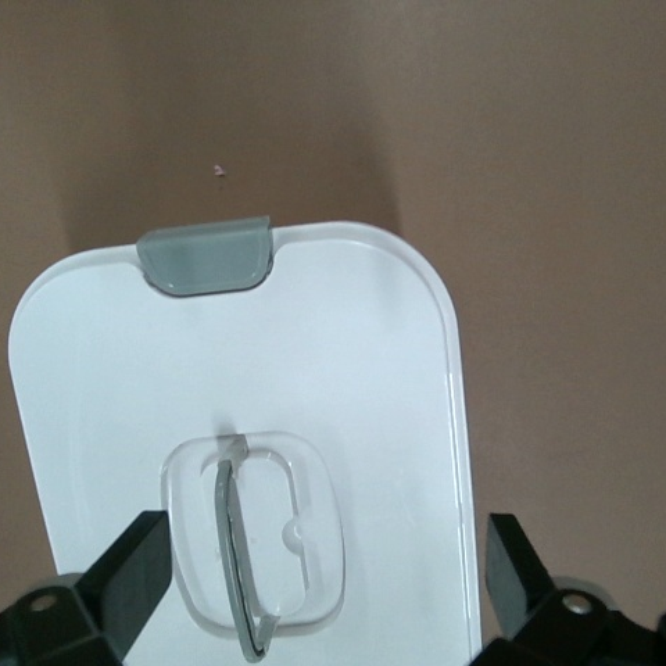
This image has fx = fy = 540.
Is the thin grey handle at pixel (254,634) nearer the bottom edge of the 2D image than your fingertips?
yep
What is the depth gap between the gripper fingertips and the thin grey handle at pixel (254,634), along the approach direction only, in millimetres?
122
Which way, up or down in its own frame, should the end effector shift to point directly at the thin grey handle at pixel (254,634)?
down
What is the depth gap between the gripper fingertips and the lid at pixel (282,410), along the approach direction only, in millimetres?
116
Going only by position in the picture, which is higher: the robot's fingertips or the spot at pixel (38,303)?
the spot at pixel (38,303)
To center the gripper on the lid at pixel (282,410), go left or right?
left
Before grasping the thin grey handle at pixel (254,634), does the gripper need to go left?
yep
